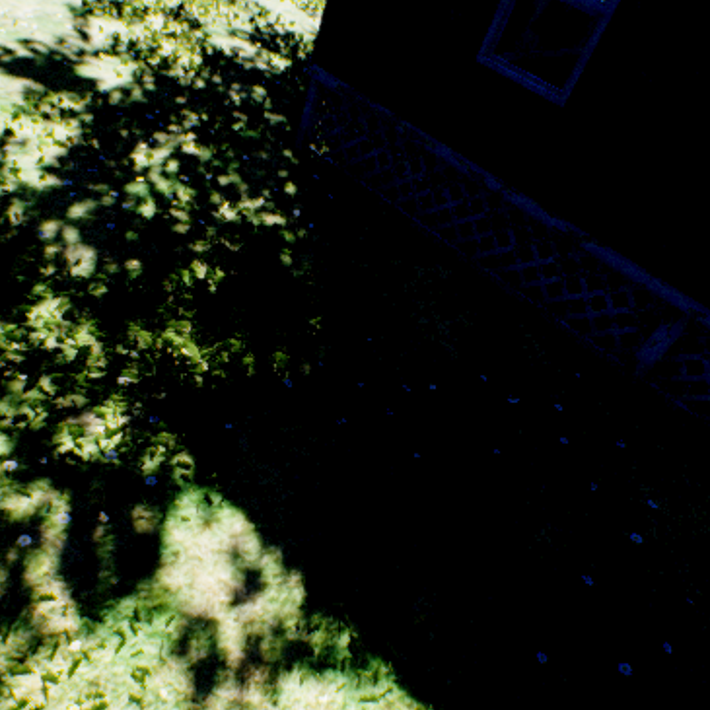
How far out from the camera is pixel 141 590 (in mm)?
3449

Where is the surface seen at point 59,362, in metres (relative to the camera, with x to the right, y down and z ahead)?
(-2.18, 0.06, 4.43)

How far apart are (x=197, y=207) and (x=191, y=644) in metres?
4.53

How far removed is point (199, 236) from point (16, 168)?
6.22 ft

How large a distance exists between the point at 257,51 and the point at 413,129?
5.05 m

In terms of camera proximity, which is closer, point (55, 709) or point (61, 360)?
point (55, 709)

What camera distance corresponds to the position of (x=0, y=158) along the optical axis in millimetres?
6049

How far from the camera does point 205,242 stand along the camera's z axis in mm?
5947

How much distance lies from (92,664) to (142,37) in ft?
30.6

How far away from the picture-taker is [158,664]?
3205 millimetres

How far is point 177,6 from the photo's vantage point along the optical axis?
10.9 metres

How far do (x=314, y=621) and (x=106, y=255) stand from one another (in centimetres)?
366

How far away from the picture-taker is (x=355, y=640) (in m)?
3.62

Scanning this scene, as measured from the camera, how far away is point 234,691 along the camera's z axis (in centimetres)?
323

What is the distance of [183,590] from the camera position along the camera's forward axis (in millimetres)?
3529

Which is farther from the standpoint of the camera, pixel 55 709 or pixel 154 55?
pixel 154 55

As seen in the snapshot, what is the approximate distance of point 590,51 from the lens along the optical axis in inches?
225

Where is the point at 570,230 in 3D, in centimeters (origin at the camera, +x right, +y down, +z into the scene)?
(210, -122, 629)

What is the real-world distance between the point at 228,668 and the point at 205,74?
843 cm

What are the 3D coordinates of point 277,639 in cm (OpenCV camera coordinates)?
(-45, 162, 351)

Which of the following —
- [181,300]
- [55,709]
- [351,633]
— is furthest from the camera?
[181,300]

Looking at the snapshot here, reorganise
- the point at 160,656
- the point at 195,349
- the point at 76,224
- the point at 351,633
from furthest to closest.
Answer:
1. the point at 76,224
2. the point at 195,349
3. the point at 351,633
4. the point at 160,656

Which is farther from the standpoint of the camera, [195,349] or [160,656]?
[195,349]
